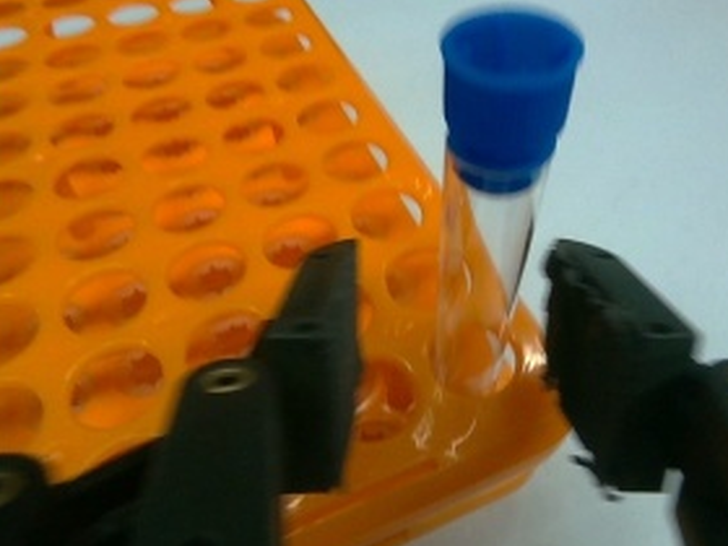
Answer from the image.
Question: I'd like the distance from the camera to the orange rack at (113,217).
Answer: around 15.0 centimetres

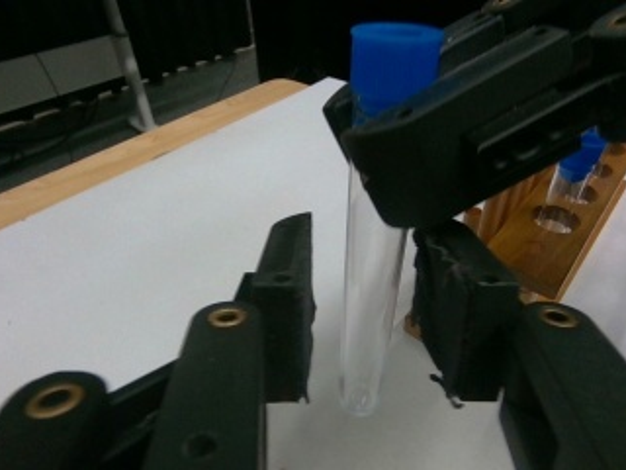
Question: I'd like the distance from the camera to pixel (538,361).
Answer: around 6.0 centimetres

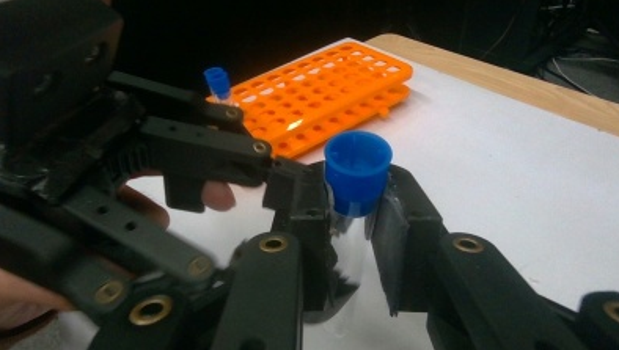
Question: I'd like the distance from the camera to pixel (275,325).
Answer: around 4.9 centimetres

